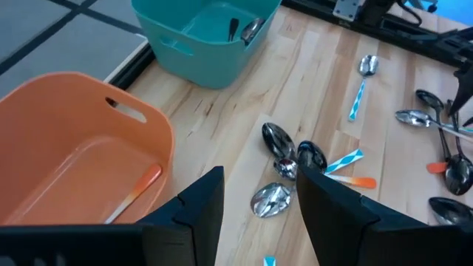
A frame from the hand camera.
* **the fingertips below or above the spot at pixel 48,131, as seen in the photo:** Below
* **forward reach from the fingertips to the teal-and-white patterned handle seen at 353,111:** 33.0 cm
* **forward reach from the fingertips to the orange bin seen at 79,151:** 21.4 cm
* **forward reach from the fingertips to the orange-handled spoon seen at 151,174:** 20.1 cm
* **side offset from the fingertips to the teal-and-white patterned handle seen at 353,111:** Right: 19.9 cm
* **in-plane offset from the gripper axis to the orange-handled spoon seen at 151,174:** Left: 13.4 cm; down: 11.2 cm
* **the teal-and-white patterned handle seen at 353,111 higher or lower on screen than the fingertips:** Higher
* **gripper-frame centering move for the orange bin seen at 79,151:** Left: 23.9 cm; down: 8.2 cm
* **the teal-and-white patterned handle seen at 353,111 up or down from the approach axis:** Down
